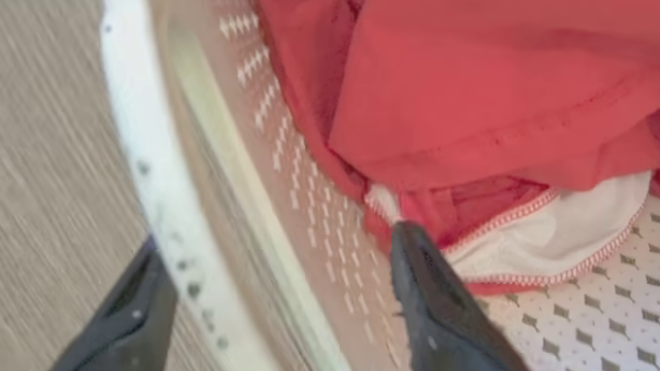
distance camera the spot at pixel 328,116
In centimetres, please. 19.4 centimetres
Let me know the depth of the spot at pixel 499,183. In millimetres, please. 199 millimetres
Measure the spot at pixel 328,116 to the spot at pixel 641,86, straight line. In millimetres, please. 104 millimetres
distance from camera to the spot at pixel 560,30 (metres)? 0.163 metres
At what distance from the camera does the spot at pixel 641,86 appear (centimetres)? 17.4 centimetres
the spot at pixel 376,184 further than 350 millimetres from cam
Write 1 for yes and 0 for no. 0
